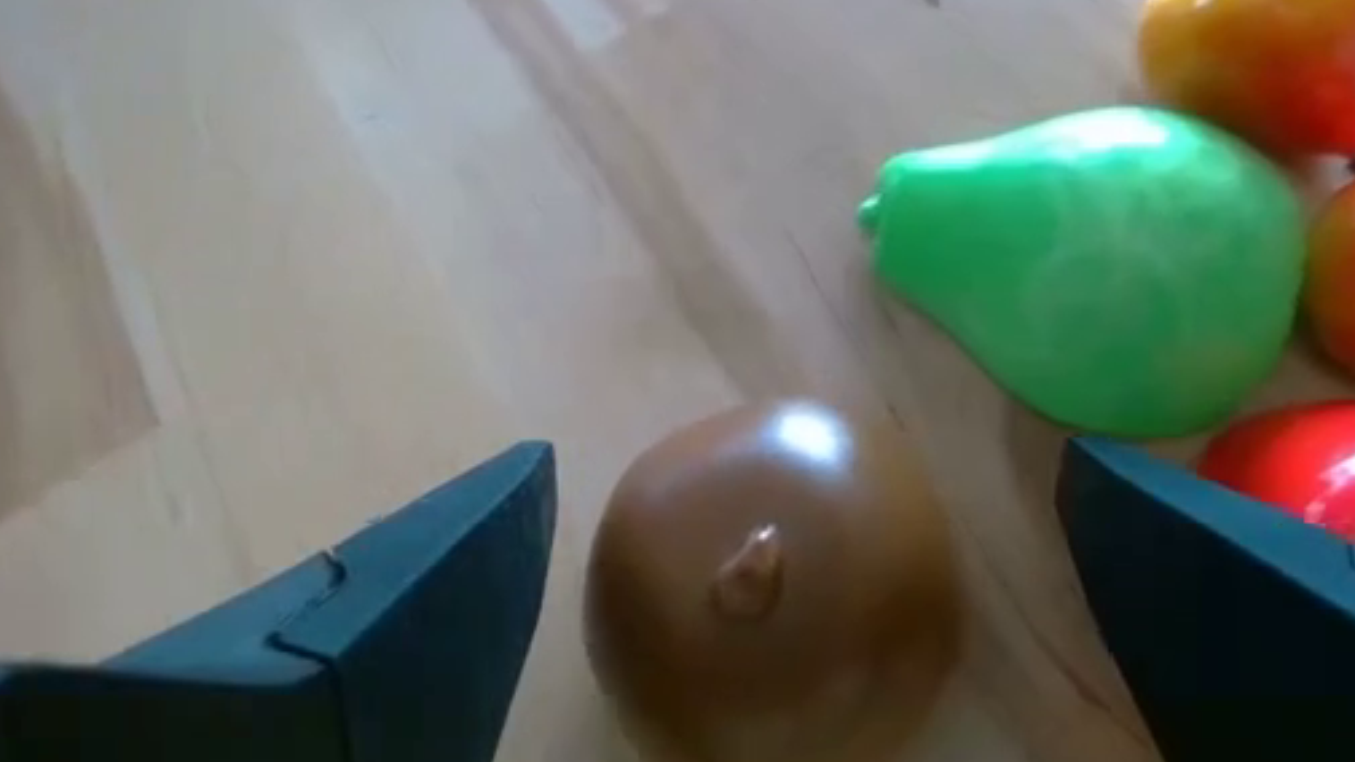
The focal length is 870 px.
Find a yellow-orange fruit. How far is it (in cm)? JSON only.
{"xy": [1265, 30], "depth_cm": 11.6}
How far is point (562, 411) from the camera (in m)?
0.133
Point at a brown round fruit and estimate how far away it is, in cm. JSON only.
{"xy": [766, 586], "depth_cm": 9.0}
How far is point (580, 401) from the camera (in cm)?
13.4
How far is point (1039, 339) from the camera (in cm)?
11.6
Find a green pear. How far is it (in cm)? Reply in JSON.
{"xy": [1101, 266], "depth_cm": 11.1}
